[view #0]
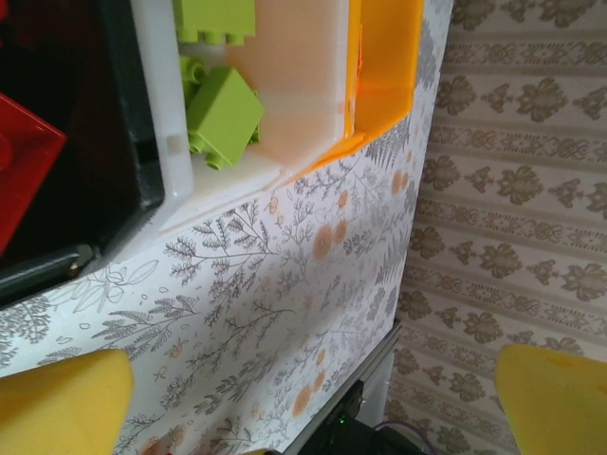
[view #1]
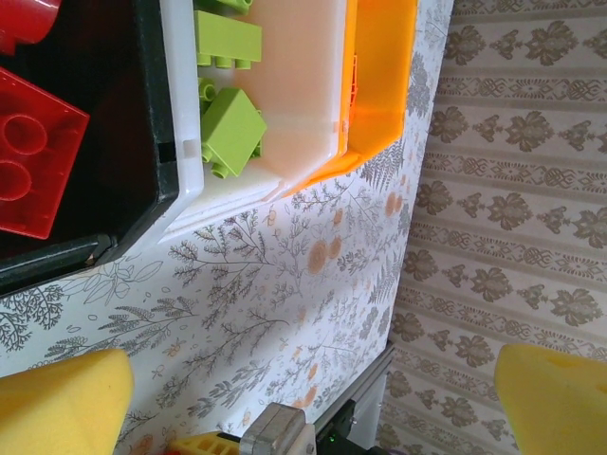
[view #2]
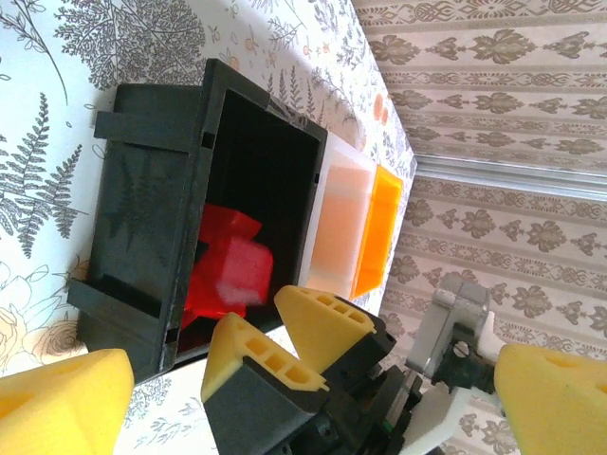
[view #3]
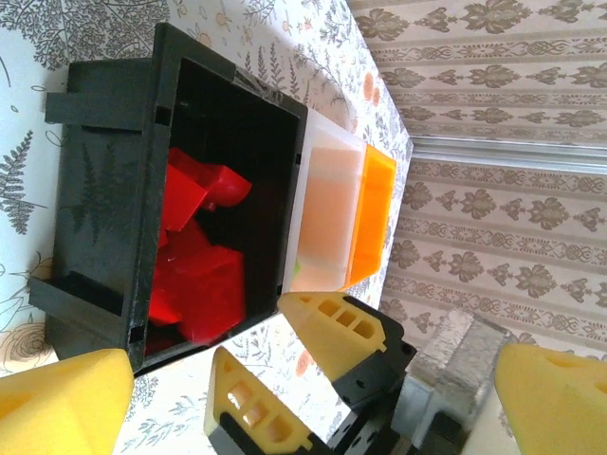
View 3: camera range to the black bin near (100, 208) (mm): 167
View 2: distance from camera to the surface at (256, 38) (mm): 292
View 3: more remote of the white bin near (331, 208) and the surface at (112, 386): white bin near (331, 208)
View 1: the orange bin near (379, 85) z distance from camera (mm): 312
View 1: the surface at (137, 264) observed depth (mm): 218
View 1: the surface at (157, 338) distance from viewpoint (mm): 244
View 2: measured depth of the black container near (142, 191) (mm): 181
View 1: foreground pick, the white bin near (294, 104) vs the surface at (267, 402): white bin near (294, 104)
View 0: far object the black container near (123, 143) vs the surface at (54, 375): black container near (123, 143)
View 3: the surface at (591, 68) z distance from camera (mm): 481
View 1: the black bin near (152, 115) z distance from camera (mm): 121
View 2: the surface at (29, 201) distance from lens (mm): 175
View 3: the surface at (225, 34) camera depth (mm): 272
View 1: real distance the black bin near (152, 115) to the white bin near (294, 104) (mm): 122
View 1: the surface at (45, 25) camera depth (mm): 117
